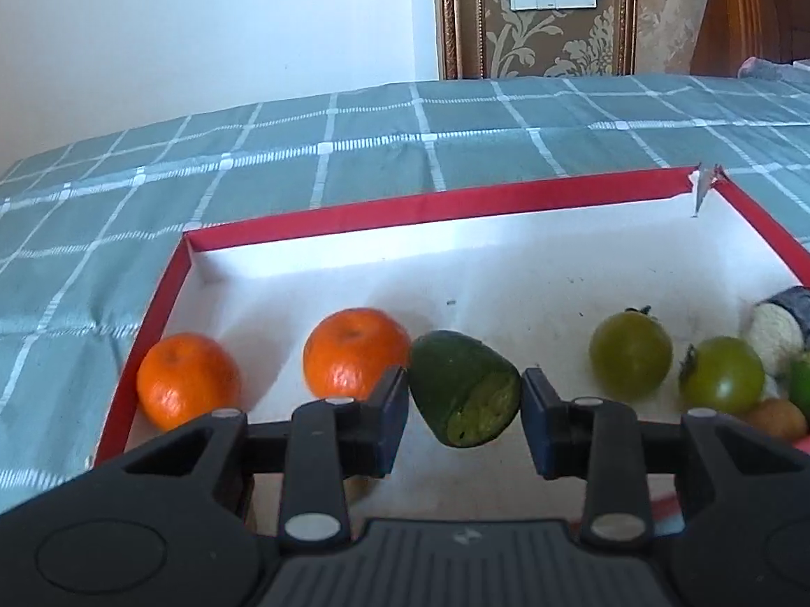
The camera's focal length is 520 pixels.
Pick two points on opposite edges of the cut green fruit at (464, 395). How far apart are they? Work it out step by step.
Actual size: about 3.4 cm
Opposite edges: (464, 334), (464, 447)
Apparent size = 447 - 334 = 113 px
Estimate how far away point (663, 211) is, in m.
0.309
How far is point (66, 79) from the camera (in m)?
0.600
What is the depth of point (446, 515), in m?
0.163
